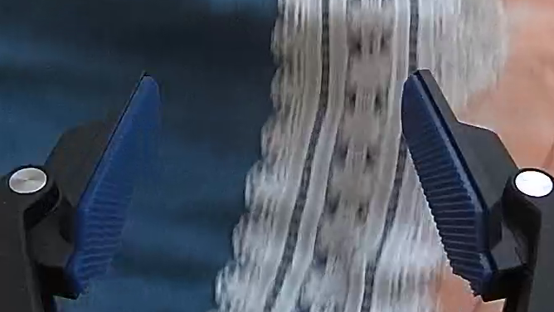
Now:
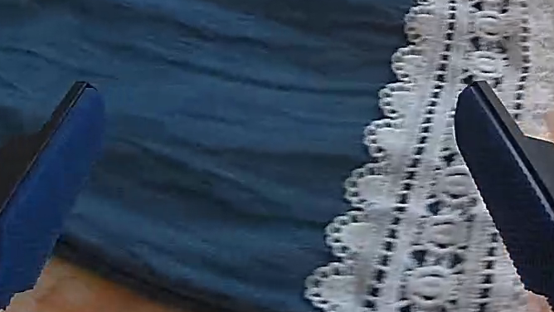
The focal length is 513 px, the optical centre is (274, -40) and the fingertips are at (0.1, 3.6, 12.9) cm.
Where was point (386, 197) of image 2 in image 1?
[272, 245]
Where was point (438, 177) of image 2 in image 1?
[323, 223]
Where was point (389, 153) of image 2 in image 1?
[273, 198]
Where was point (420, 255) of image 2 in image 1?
[302, 303]
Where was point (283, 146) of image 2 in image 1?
[172, 196]
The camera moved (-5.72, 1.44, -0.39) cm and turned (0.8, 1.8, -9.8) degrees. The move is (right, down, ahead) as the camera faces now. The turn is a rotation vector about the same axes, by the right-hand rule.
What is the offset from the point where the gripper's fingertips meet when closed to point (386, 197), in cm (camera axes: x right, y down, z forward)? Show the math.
Match in image 1: (272, 245)
Lens distortion: too large to triangulate
Depth ≈ 15.1 cm
Right of the camera ≈ 3.6 cm
Down from the camera ≈ 7.7 cm
From the fingertips = (right, down, depth) - fingertips = (3.6, 7.7, 15.1) - (0.1, 3.6, 12.9) = (3.5, 4.1, 2.2) cm
Would closing now pinch that exact spot? no
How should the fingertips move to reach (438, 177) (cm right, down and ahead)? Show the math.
Match in image 1: (323, 223)
Lens distortion: too large to triangulate
Depth ≈ 15.4 cm
Right of the camera ≈ 5.5 cm
Down from the camera ≈ 7.2 cm
From the fingertips = (right, down, depth) - fingertips = (5.5, 7.2, 15.4) - (0.1, 3.6, 12.9) = (5.4, 3.6, 2.5) cm
Would closing now pinch that exact spot? no
